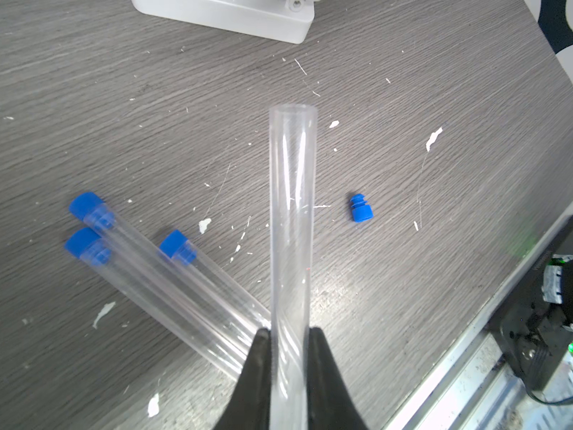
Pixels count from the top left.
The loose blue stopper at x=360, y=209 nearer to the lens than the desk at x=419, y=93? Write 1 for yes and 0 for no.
1
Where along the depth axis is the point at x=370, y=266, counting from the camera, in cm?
Close to 20.5 centimetres.
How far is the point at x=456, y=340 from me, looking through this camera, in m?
The point at x=456, y=340 sits about 0.221 metres away.
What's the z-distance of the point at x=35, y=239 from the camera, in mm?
Roughly 139 millimetres.
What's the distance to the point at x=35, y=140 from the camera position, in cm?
Looks like 14.6 centimetres.
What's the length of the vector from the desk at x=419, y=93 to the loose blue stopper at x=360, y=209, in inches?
It's about 6.0 inches.
